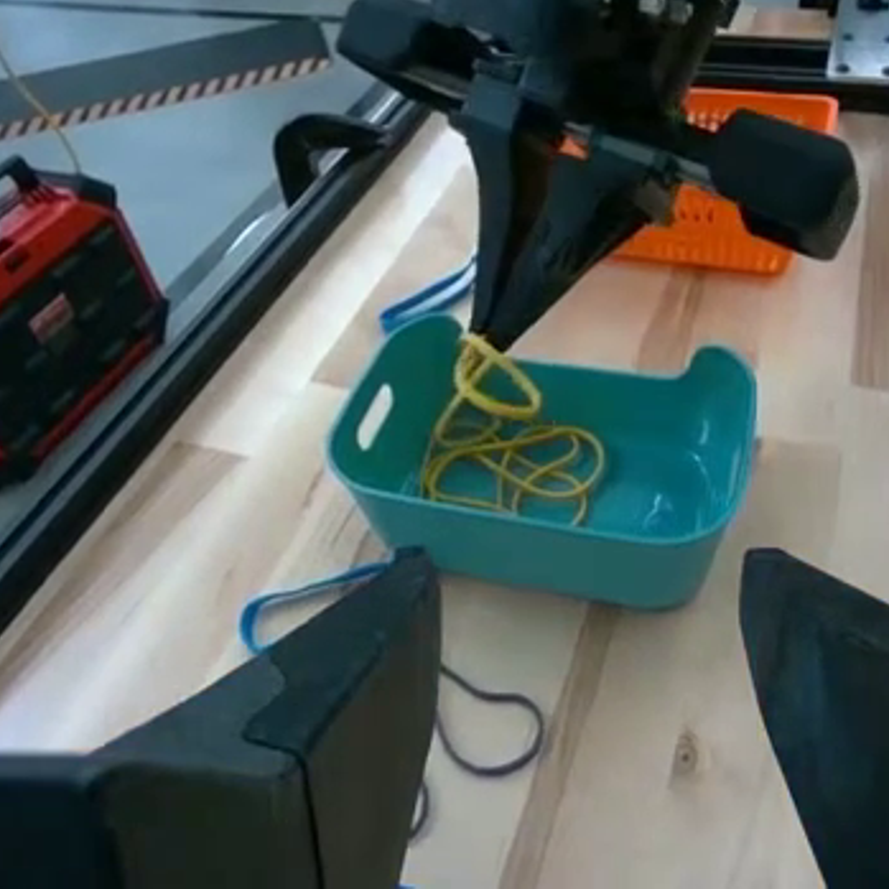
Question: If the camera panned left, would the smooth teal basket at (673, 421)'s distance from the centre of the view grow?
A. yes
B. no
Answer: A

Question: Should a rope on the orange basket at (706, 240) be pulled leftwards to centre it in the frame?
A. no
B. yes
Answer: B

